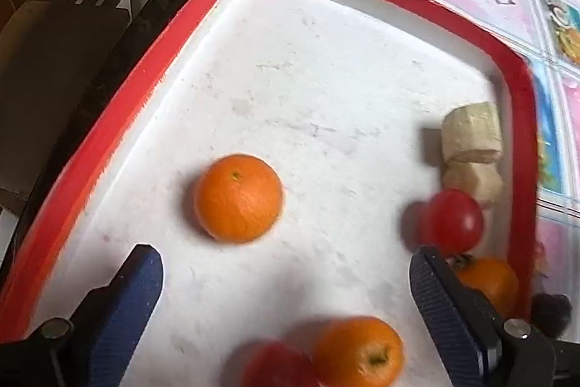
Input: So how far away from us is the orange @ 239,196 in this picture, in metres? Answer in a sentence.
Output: From the lens, the orange @ 239,196 is about 0.137 metres away.
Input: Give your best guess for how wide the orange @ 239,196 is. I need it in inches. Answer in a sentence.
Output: To fit around the orange @ 239,196, the fingers should spread 1.3 inches.
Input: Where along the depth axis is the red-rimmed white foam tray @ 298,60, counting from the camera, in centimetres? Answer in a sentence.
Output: The red-rimmed white foam tray @ 298,60 lies at roughly 20.8 centimetres from the camera.
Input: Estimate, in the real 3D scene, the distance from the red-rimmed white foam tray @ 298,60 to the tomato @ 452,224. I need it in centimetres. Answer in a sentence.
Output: Going straight from the red-rimmed white foam tray @ 298,60 to the tomato @ 452,224 covers 11.7 centimetres.
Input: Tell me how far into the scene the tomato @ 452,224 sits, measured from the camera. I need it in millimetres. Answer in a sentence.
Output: The estimated depth of the tomato @ 452,224 from the camera is 153 millimetres.
